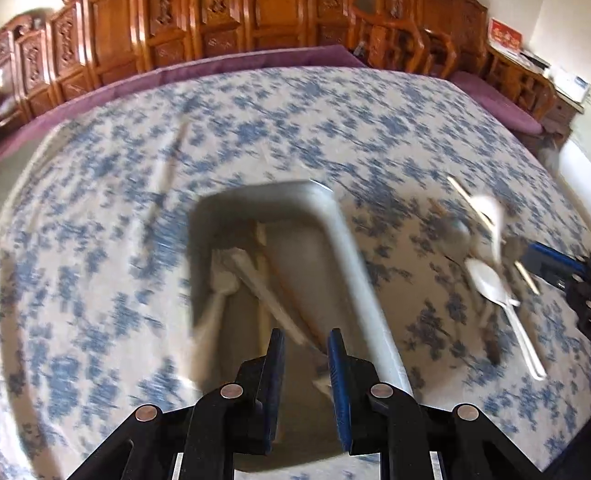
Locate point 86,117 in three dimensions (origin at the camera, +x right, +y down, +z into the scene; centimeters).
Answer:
(-46.8, -28.7, 46.1)

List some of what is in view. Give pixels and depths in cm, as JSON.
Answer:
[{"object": "spoons", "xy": [489, 281], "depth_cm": 23.1}, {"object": "fork", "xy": [220, 276], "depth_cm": 24.2}, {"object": "bin", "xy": [344, 249], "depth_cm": 22.2}]

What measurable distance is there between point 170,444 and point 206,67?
1122 mm

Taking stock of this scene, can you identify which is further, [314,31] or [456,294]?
[314,31]

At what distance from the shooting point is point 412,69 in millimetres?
693

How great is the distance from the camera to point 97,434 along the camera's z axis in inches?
5.86

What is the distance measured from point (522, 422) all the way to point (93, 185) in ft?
1.916

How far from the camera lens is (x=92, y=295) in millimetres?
227

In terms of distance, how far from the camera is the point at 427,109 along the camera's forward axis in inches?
19.06

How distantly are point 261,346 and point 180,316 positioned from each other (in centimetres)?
7.5

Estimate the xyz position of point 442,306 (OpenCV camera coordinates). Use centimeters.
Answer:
(13.7, 6.0, 23.3)

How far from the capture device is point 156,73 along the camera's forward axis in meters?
0.883

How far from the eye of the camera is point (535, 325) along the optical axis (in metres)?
0.216

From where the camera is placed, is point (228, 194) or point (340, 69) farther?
point (340, 69)

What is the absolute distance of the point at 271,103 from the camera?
44.5cm

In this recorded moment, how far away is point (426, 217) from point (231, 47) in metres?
1.135

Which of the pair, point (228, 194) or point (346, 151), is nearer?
point (228, 194)

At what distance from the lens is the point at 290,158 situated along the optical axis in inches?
13.72
